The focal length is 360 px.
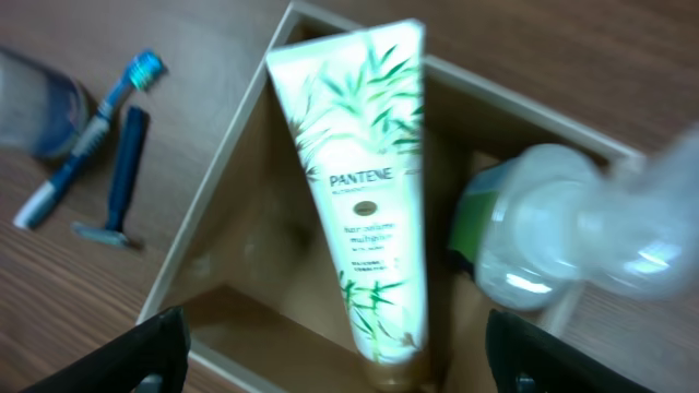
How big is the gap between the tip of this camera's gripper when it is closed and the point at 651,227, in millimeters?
92

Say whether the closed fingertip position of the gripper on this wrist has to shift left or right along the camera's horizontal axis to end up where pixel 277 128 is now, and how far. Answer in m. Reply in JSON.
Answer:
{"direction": "left", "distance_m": 0.046}

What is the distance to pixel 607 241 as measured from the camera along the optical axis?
107 millimetres

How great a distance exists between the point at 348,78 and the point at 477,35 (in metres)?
0.159

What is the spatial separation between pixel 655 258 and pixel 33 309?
0.414m

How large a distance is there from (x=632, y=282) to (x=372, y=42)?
0.464 feet

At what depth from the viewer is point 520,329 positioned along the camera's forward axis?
0.266 feet

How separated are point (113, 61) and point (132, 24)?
0.119ft

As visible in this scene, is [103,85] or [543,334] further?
[103,85]

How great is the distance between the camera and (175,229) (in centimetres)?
29.1

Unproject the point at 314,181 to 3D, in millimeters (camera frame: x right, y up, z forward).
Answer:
(-18, 7, 193)

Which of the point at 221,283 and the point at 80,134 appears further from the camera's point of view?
the point at 80,134

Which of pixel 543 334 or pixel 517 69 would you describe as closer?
pixel 543 334

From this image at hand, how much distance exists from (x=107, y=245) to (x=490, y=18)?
364mm

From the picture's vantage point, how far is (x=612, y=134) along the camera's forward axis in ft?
0.871

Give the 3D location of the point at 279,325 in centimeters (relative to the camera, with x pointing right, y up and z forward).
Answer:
(-4.9, -9.5, 25.7)

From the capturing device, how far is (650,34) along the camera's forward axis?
0.267 meters

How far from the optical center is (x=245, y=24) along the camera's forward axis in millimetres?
294

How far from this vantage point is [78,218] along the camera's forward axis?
29.8 cm

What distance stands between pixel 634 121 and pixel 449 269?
178 millimetres

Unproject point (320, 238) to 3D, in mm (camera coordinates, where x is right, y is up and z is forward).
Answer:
(-20, -34, 280)

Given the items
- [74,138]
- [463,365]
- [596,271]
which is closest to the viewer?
[596,271]

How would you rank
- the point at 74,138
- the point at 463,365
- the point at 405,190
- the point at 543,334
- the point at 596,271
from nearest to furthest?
the point at 543,334 < the point at 596,271 < the point at 405,190 < the point at 463,365 < the point at 74,138

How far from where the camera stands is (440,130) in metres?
0.263

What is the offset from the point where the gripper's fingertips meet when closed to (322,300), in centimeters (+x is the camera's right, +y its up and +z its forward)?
(-1.8, -4.7, 18.1)

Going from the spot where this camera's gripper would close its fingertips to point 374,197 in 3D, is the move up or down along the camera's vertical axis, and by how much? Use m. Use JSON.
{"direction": "up", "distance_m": 0.034}

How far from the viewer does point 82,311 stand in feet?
0.965
